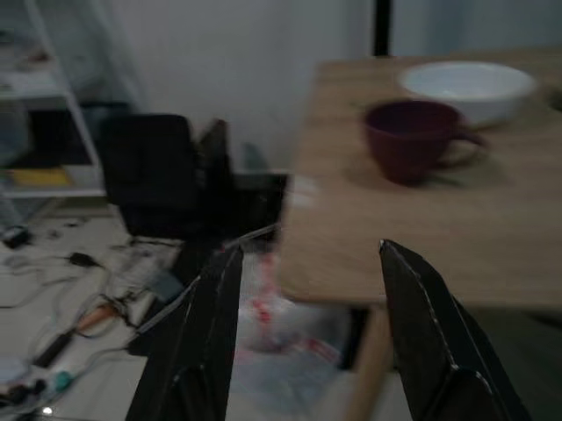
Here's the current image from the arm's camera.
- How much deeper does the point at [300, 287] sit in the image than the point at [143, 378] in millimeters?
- About 201 millimetres.
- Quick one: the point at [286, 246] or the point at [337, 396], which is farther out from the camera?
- The point at [337, 396].
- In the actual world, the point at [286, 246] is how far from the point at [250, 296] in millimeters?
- About 605 millimetres.
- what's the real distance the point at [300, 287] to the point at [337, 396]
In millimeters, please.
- About 726 millimetres.
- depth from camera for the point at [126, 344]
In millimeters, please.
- About 1049 millimetres.
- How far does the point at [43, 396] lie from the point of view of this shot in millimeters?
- About 935 millimetres.
